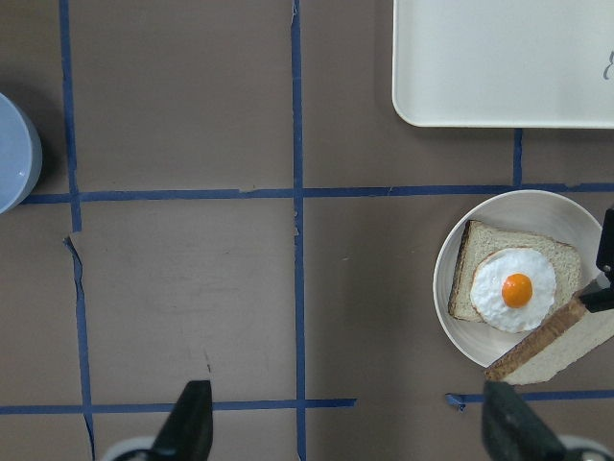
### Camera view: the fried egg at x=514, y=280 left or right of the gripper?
right

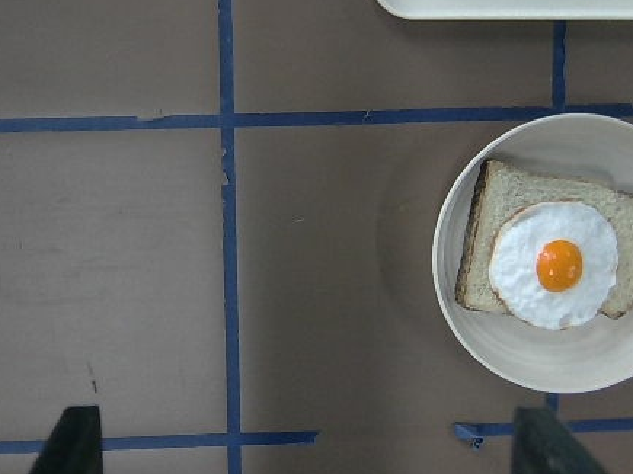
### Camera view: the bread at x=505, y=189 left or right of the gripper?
right

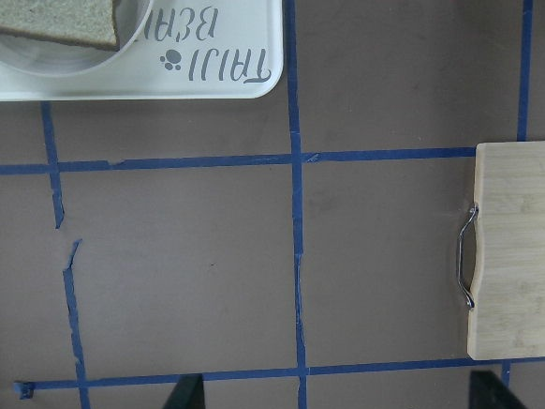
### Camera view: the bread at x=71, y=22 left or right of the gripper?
left

